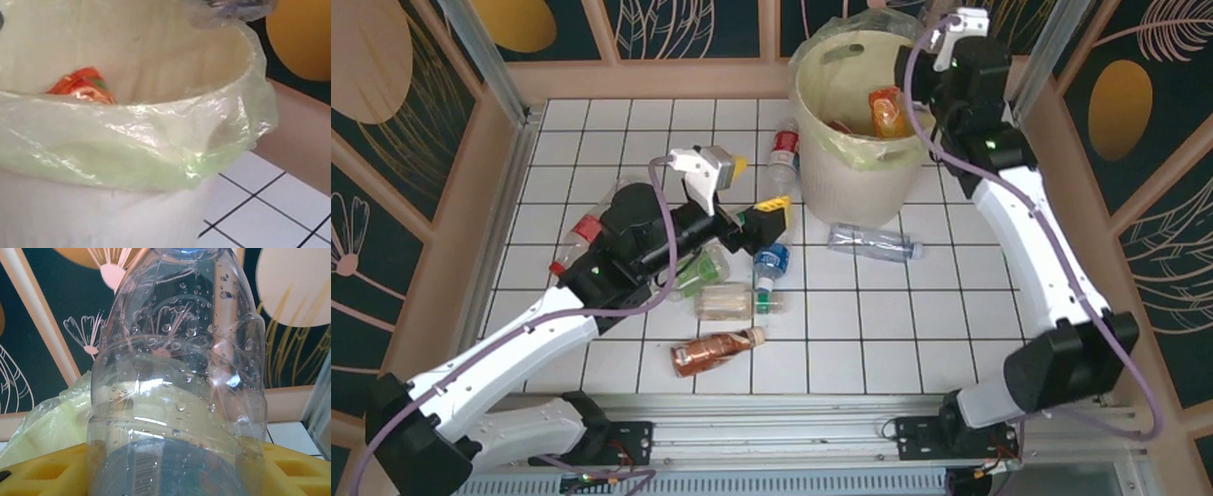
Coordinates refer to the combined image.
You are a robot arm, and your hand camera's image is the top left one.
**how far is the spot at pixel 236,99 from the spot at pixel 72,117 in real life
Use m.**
0.102 m

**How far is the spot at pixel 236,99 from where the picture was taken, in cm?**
30.0 cm

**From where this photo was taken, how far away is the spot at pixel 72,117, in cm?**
26.4 cm

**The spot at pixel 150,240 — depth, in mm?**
350 mm

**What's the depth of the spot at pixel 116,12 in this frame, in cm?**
49.4 cm

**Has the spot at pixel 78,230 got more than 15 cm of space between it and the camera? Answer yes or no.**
yes

